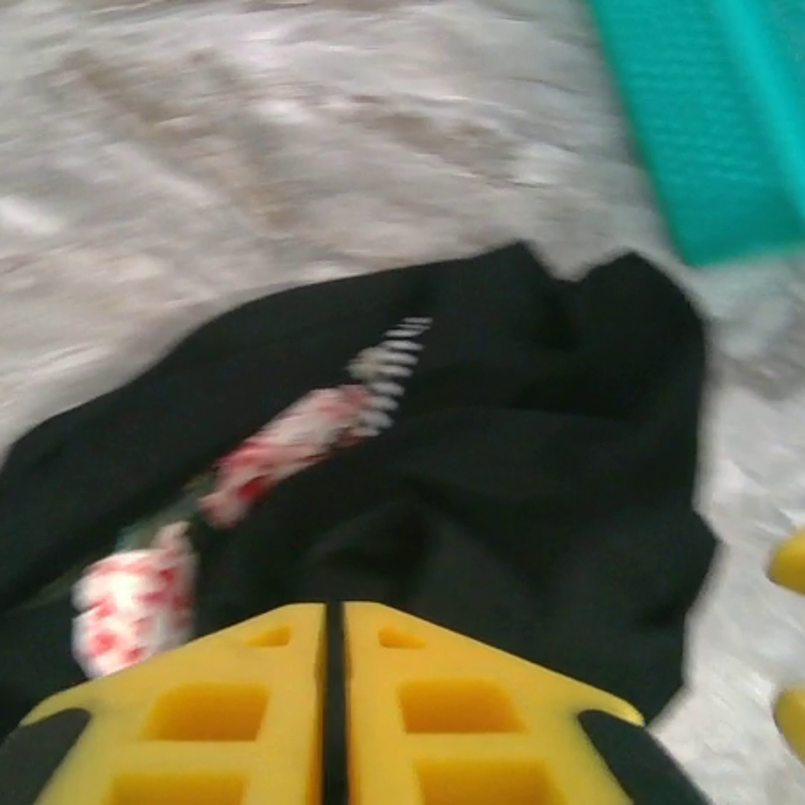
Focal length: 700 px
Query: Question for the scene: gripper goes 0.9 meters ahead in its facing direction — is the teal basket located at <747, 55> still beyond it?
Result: No
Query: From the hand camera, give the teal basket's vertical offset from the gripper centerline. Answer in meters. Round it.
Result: up 0.07
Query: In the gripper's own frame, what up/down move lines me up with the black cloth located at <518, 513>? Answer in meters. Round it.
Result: down 0.08
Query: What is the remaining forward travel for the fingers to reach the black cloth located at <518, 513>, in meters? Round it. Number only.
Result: 0.14
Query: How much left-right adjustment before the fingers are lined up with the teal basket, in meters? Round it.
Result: right 0.23
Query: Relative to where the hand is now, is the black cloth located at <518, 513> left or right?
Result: right
